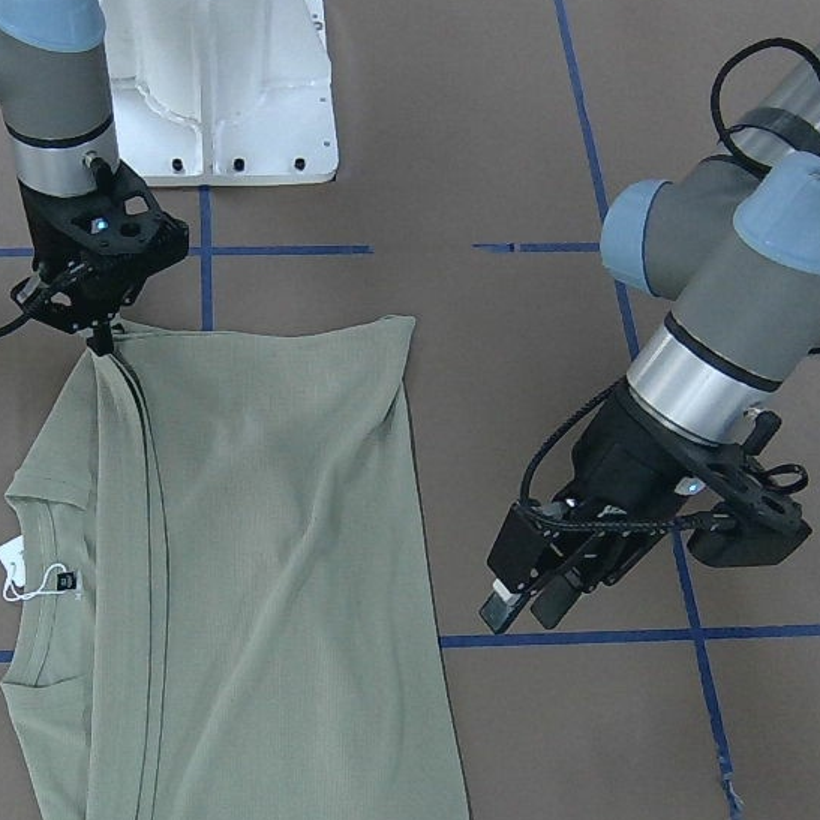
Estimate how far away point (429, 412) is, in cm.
93.5
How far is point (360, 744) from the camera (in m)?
0.786
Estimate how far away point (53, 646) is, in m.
0.824
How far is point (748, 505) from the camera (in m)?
0.558
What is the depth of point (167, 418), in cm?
90.7
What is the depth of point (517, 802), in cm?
79.3
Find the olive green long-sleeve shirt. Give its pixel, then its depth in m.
(228, 684), 0.806 m
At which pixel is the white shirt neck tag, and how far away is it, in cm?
(11, 556), 85.2 cm
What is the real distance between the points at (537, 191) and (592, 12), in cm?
27.0
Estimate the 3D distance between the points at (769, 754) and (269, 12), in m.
0.790
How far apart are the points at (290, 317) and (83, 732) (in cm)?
42.5
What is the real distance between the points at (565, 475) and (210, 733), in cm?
38.8
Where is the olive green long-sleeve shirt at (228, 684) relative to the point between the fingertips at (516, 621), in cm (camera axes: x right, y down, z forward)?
-20.3, 5.9, 9.3
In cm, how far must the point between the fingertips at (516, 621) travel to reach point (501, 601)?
4.4
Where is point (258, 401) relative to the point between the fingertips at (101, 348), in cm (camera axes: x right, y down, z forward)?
13.7, 4.4, 1.4
